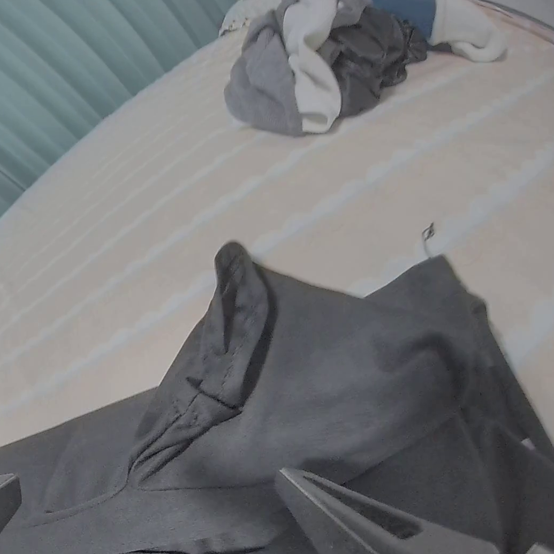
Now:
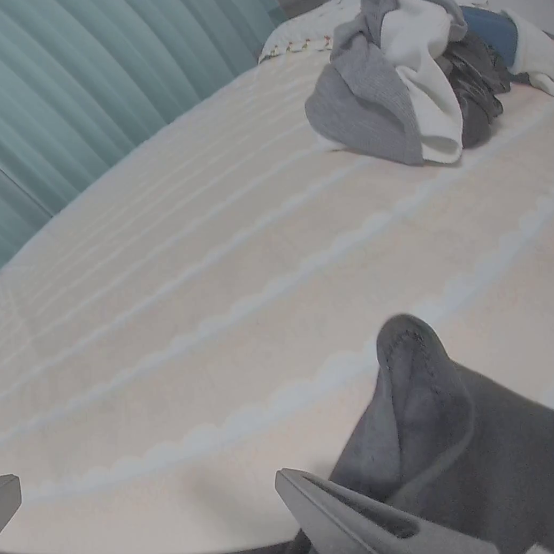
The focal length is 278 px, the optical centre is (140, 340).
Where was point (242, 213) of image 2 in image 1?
[166, 185]
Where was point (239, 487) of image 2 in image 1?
[137, 360]
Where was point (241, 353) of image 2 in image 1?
[147, 281]
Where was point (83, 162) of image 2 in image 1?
[53, 138]
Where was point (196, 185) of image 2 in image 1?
[140, 162]
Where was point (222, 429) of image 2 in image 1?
[131, 328]
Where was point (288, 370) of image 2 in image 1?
[172, 287]
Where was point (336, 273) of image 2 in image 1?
[213, 222]
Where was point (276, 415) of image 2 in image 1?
[161, 314]
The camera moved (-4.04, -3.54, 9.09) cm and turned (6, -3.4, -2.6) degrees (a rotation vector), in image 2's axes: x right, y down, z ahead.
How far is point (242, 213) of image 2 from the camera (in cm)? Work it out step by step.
Same point in image 1: (166, 185)
Lens distortion: too large to triangulate
Depth: about 25.4 cm
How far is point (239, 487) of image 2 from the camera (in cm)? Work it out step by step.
Same point in image 1: (137, 360)
Lens distortion: too large to triangulate
Depth: about 12.5 cm
